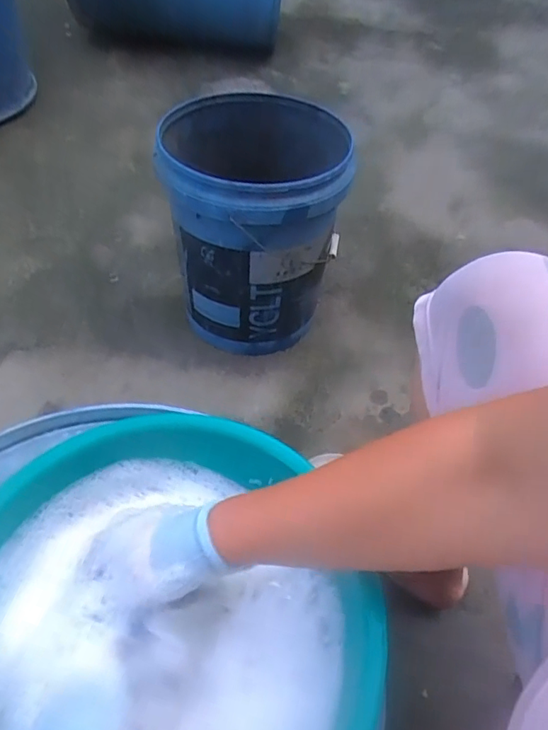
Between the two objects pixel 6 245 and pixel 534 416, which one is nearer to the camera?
pixel 534 416

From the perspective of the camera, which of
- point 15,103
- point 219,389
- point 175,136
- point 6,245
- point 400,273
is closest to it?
point 175,136

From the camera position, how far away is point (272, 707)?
1.390 ft

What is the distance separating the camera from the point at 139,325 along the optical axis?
107.3 centimetres

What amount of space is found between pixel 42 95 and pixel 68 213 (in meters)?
0.578

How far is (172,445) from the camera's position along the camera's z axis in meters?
0.515

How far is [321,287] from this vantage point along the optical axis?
112.8cm

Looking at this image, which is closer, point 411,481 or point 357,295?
point 411,481

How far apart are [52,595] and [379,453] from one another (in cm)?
33.6

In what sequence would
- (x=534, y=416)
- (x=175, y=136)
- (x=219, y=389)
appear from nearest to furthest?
1. (x=534, y=416)
2. (x=175, y=136)
3. (x=219, y=389)

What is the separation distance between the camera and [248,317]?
930 millimetres

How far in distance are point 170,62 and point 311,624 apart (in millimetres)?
1980

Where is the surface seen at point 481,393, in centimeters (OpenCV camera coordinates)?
(17.0, 2.3, 42.1)

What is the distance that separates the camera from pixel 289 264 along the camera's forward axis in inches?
33.61

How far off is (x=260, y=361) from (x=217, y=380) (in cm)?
9.4

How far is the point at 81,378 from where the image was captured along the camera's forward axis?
0.974 m

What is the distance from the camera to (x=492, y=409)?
330mm

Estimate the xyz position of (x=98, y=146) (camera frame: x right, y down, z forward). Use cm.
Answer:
(-50.1, -62.2, 146.5)

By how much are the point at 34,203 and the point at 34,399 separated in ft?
1.997

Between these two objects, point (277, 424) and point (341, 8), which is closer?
point (277, 424)

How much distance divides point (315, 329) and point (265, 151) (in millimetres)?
357

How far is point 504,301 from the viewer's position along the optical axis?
1.315ft

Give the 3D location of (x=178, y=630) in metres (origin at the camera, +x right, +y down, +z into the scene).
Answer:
(-0.080, 0.222, 0.430)
